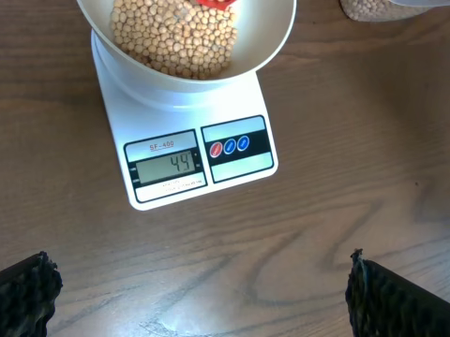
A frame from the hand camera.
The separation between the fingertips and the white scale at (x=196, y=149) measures 8 inches.
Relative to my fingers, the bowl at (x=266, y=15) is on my right.
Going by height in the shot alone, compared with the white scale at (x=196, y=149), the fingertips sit lower.
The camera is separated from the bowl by 10 inches.
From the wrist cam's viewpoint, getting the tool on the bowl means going up.
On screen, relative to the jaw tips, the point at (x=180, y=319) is lower.
